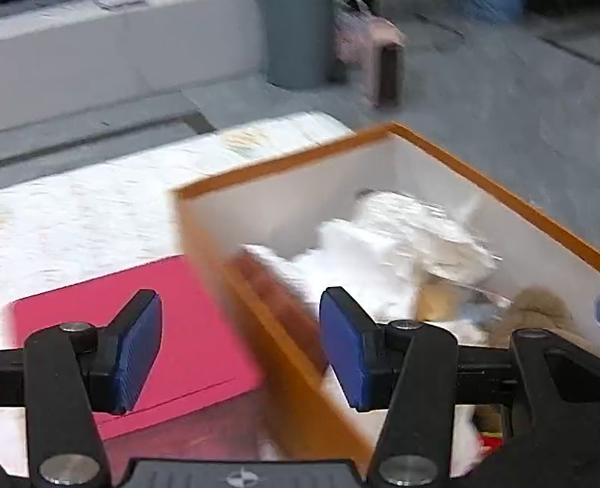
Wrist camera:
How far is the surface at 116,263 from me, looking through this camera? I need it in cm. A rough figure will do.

50

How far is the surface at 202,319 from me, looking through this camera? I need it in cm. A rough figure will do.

29

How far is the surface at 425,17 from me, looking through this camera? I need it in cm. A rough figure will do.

238

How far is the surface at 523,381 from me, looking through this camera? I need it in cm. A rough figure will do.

9

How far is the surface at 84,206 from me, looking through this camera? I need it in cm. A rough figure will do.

57

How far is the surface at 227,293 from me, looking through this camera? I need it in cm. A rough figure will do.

34

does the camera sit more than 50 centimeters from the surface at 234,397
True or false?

False

